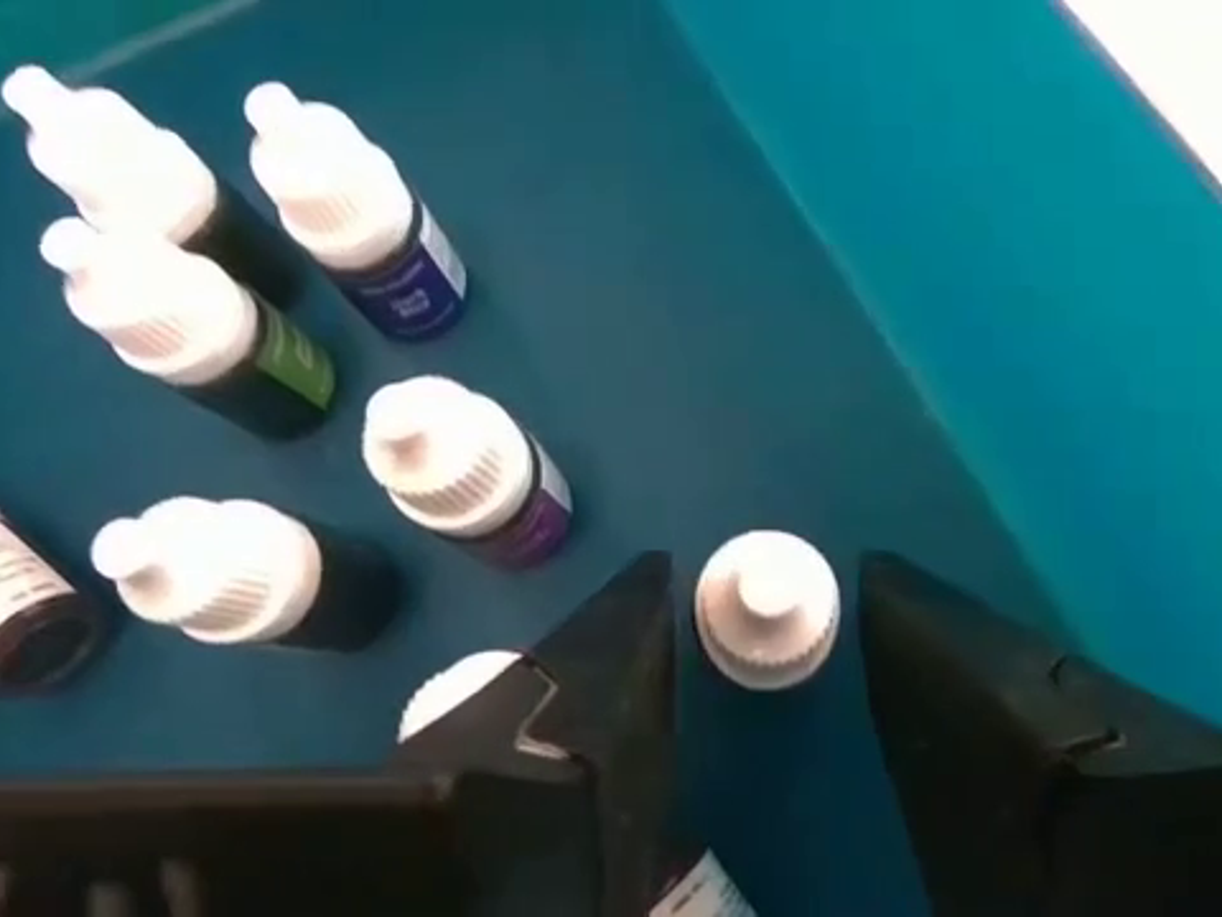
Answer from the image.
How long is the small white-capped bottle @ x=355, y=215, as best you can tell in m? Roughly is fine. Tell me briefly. around 0.05 metres
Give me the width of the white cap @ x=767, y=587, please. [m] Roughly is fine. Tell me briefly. roughly 0.02 metres
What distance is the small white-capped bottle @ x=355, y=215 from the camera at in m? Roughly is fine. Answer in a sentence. It's about 0.11 metres away.
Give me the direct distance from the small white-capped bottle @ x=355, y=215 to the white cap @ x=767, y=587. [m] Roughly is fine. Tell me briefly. approx 0.08 metres
